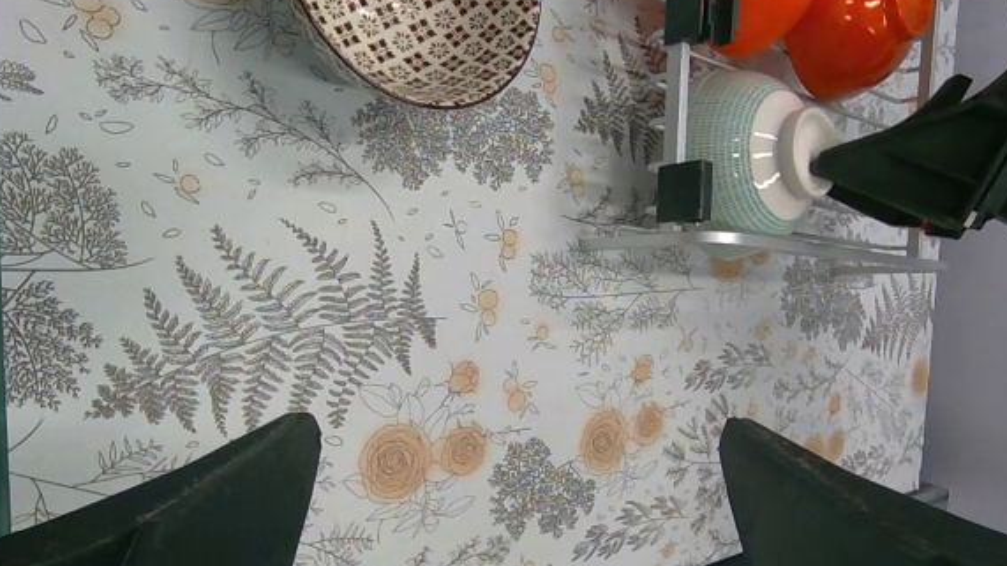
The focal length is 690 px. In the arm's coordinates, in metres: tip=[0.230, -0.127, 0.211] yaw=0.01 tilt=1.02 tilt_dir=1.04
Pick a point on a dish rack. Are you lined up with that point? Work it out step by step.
Dish rack: at (692, 0)
Where the gripper would land, going straight down: (233, 366)
Gap right in the image ≈ 0.197 m
Gap up in the image ≈ 0.179 m
Image right, in the arm's axes = (cos(yaw), sin(yaw)) = (cos(0.01), sin(0.01)) = (1.000, 0.010)
Image up, in the arm's axes = (-sin(yaw), cos(yaw)) = (-0.010, 1.000)
Move = gap right × image right + gap up × image up = 0.197 × (1.000, 0.010) + 0.179 × (-0.010, 1.000) = (0.195, 0.181) m
New position = tip + move = (0.230, -0.127) + (0.195, 0.181) = (0.425, 0.054) m
Distance to move = √(0.195² + 0.181²) = 0.266 m
Lined up (within 0.02 m)? 0.266 ≥ 0.02, so no
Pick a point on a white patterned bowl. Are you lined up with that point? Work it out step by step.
White patterned bowl: at (422, 4)
Where the gripper would land, going straight down: (233, 366)
Gap right in the image ≈ 0.081 m
Gap up in the image ≈ 0.166 m
Image right, in the arm's axes = (cos(yaw), sin(yaw)) = (cos(0.01), sin(0.01)) = (1.000, 0.010)
Image up, in the arm's axes = (-sin(yaw), cos(yaw)) = (-0.010, 1.000)
Move = gap right × image right + gap up × image up = 0.081 × (1.000, 0.010) + 0.166 × (-0.010, 1.000) = (0.079, 0.167) m
New position = tip + move = (0.230, -0.127) + (0.079, 0.167) = (0.309, 0.040) m
Distance to move = √(0.079² + 0.167²) = 0.185 m
Lined up (within 0.02 m)? 0.185 ≥ 0.02, so no
